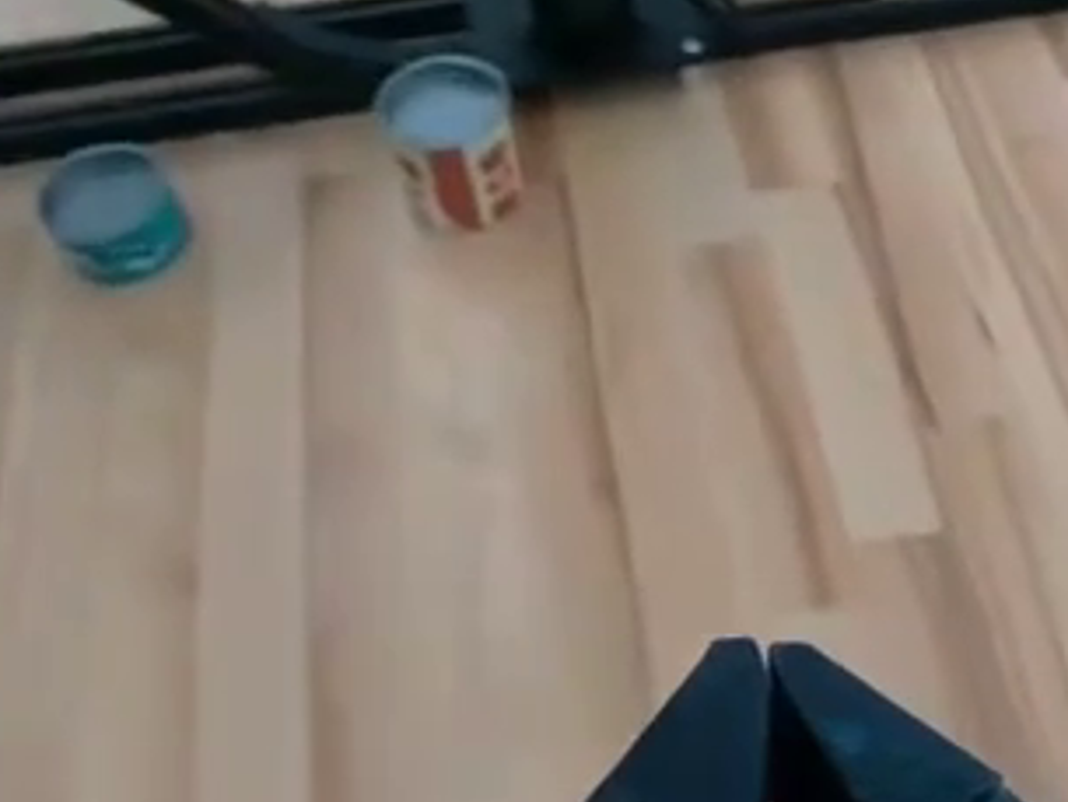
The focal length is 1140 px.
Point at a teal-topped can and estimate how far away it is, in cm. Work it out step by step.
Position in the image: (110, 208)
Opposite edges: (86, 148), (140, 281)
Apparent size = √((140 - 86)² + (281 - 148)²) = 144 px
Physical size ≈ 7.3 cm
Distance = focal length · physical size / apparent size = 1140 · 7.3 / 144 = 57.8 cm
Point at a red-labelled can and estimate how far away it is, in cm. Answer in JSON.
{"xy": [460, 145], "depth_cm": 53.2}
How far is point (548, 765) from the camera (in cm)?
44.5
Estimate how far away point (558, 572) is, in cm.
48.6
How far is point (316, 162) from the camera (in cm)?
60.7
